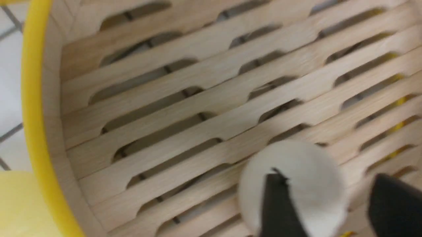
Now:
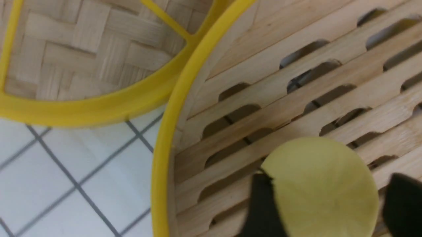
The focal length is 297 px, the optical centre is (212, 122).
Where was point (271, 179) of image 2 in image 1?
on the gripper
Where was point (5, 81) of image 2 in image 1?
out of view
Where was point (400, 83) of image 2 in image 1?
[311, 5]
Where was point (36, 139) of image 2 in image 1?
out of view
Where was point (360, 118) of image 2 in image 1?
[269, 33]
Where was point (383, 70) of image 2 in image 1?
out of view
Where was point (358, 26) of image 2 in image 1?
out of view
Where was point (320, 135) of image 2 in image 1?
[229, 45]
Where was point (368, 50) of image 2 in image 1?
out of view
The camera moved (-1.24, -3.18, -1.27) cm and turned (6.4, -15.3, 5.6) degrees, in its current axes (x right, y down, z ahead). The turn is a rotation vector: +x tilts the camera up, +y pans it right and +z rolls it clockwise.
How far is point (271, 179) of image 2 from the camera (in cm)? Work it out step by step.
In image 1: it moves with the camera, so can't triangulate
Estimated depth ≈ 12.1 cm
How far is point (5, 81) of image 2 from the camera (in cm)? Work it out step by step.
In image 1: out of view, so can't triangulate
Estimated depth ≈ 16.9 cm
